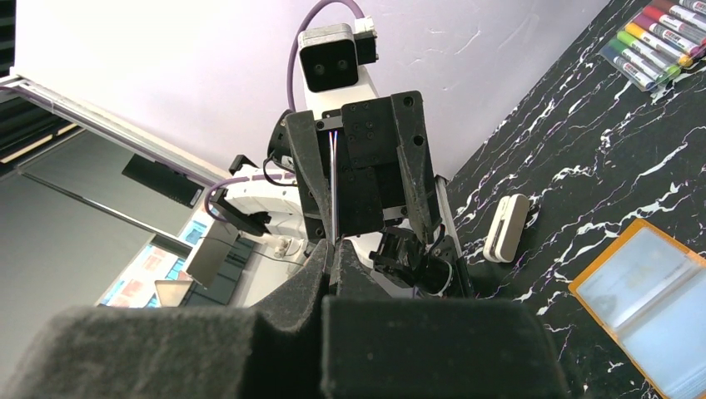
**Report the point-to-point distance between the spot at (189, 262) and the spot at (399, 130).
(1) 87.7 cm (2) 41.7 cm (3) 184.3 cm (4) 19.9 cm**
1

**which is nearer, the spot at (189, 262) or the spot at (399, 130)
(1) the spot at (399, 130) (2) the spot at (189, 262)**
1

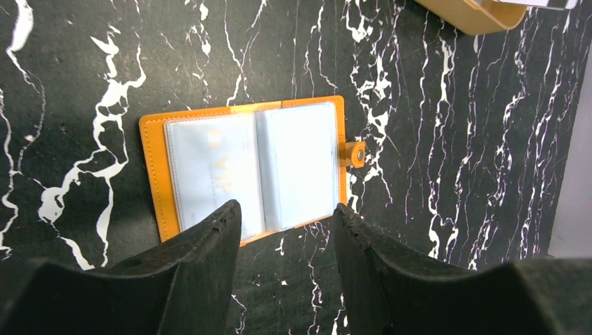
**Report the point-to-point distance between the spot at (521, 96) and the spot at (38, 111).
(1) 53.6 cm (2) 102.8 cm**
1

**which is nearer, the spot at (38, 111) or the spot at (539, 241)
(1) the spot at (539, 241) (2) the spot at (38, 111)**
2

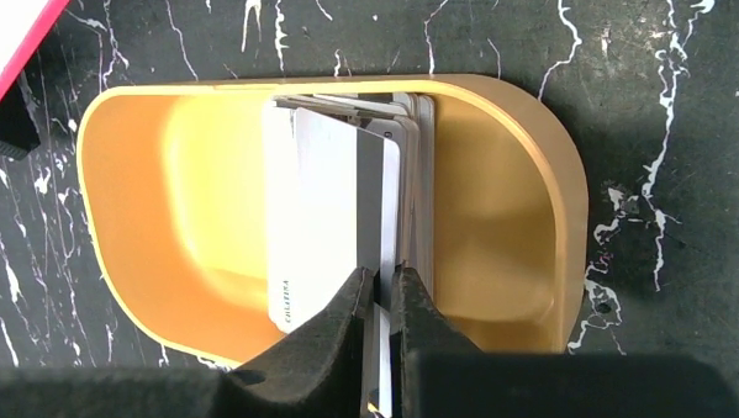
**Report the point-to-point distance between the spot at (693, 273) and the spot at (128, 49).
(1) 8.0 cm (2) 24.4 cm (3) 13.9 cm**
2

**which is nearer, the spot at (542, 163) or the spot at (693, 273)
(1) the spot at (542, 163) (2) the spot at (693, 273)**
1

